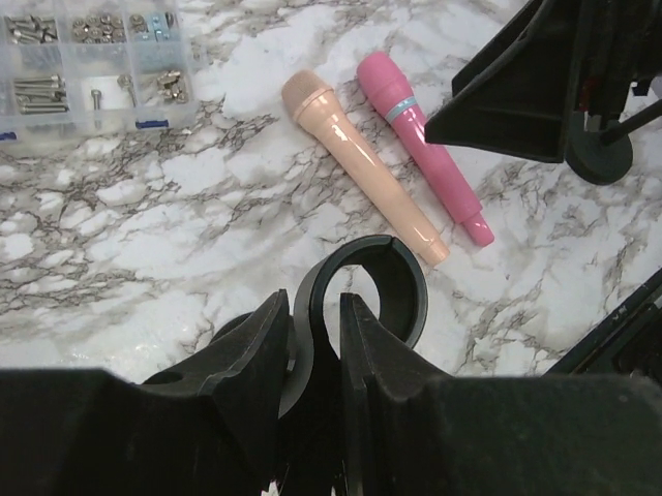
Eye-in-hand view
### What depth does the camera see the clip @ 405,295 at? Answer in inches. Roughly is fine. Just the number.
6

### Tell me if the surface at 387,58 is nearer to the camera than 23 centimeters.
no

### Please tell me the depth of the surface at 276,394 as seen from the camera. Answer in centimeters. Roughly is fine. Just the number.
12

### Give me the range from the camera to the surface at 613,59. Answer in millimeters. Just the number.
190

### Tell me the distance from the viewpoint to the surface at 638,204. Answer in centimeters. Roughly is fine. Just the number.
54

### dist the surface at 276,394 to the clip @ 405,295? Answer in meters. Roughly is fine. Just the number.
0.07

